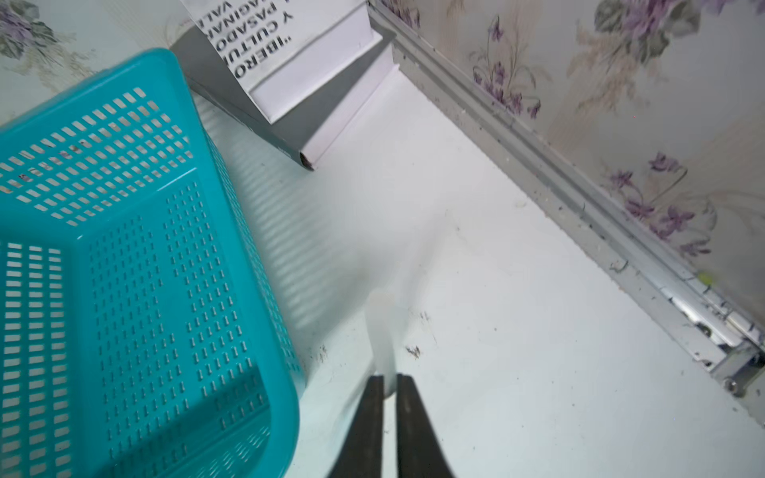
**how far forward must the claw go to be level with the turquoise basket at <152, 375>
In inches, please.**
The remaining forward travel before the fingers are even with the turquoise basket at <152, 375> is 4.2 in.

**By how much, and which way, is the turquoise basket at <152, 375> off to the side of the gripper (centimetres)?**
Lining my fingers up with the turquoise basket at <152, 375> takes a sideways move of 21.9 cm left.

